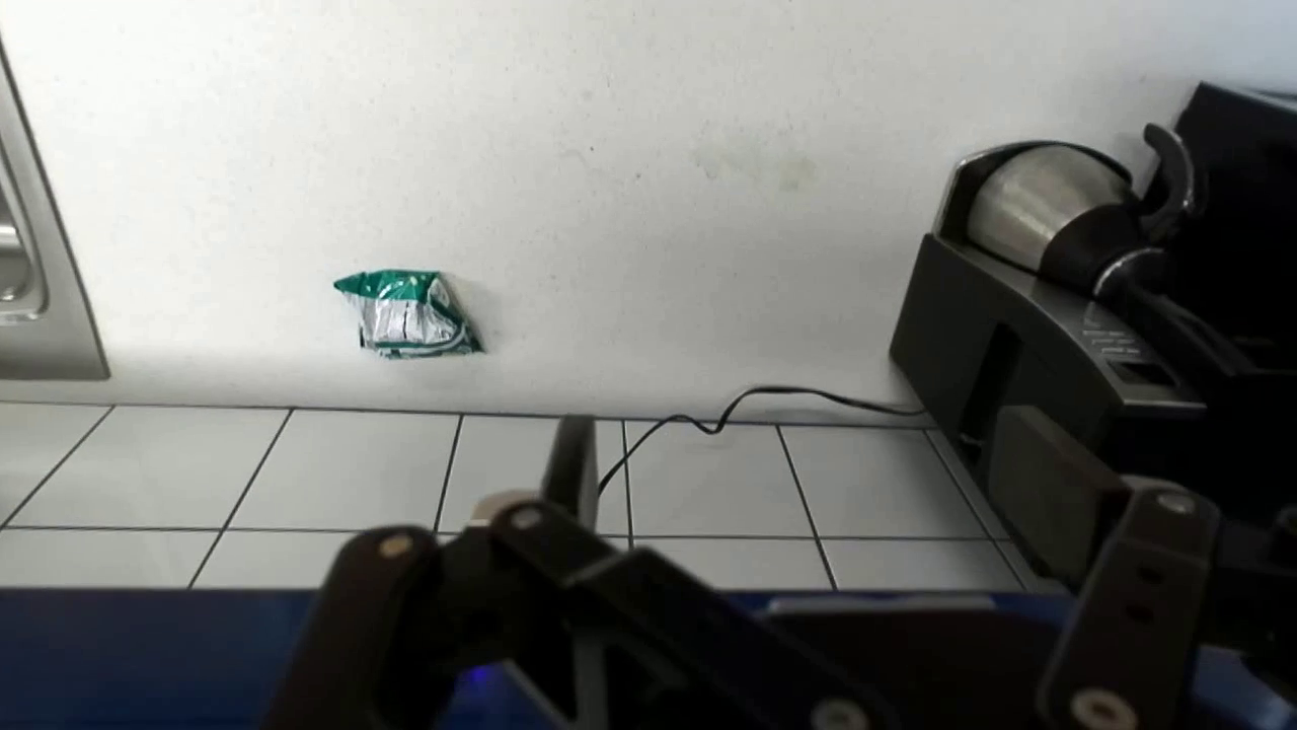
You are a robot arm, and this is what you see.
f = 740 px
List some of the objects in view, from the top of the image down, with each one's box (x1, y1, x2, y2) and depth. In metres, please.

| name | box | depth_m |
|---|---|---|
| metal sink | [0, 45, 108, 380] | 0.821 |
| black coffee maker | [891, 85, 1297, 585] | 0.721 |
| green and white packet | [333, 270, 482, 359] | 0.793 |

